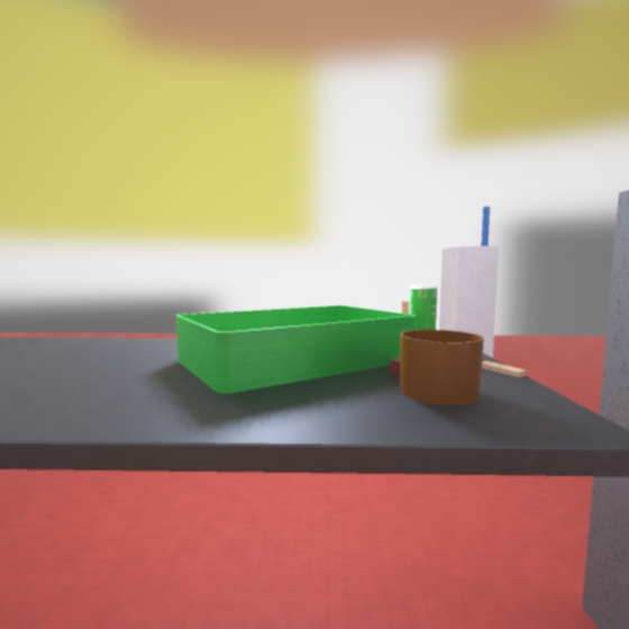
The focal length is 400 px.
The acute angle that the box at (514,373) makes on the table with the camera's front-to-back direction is 29°.
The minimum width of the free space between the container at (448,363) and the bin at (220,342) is 3.8 inches.
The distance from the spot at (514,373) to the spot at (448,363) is 8.1 inches.
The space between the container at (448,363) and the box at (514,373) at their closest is 4.4 inches.
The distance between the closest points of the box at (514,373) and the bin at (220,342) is 4.3 inches.
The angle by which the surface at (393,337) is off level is 90°.
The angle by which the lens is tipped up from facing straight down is 83°.
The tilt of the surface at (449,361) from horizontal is 89°.
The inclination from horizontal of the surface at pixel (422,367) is 89°.
